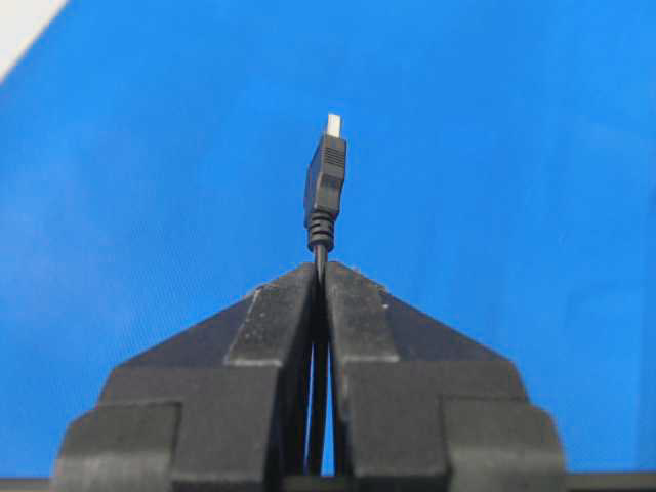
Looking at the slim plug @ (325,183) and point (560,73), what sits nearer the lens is the slim plug @ (325,183).
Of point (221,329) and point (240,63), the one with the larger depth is point (240,63).
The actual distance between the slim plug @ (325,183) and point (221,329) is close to 2.3 inches.
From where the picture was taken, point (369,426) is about 3.0 inches away.
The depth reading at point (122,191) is 11.1 inches.
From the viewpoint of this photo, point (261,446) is 2.8 inches away.
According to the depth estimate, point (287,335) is 4.0 inches from the camera.
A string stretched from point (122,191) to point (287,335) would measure 7.9 inches.
